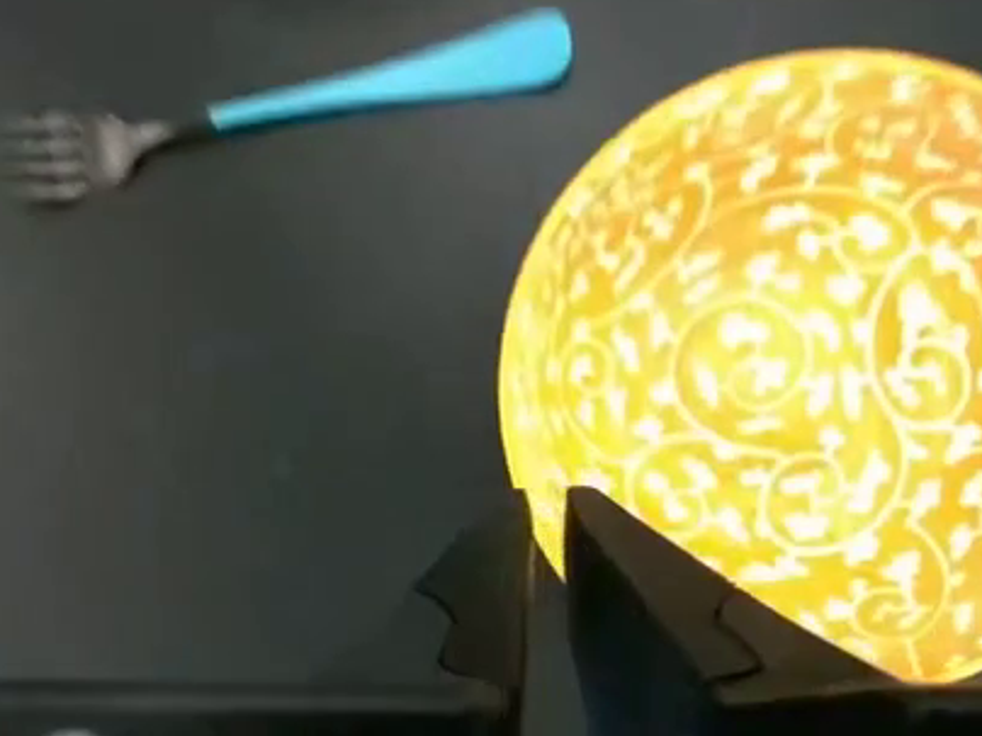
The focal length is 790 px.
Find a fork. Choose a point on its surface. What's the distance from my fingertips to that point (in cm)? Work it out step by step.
Where the fingertips would meet: pixel (544, 520), depth ≈ 10.9 cm
Fork: pixel (78, 151), depth ≈ 22.2 cm
Ahead = object depth − fingertip depth = 22.2 − 10.9 = 11.3 cm
Right of the fingertips ≈ -12.0 cm
Down from the fingertips ≈ -8.5 cm
Distance = √(ahead² + right² + down²) = √(11.3² + (-12.0)² + (-8.5)²) = 18.5 cm
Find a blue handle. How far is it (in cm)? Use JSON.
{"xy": [509, 57], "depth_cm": 20.3}
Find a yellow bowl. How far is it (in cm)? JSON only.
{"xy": [839, 336], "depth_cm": 18.3}
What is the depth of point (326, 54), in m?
0.212
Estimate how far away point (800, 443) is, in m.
0.185
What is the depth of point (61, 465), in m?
0.227
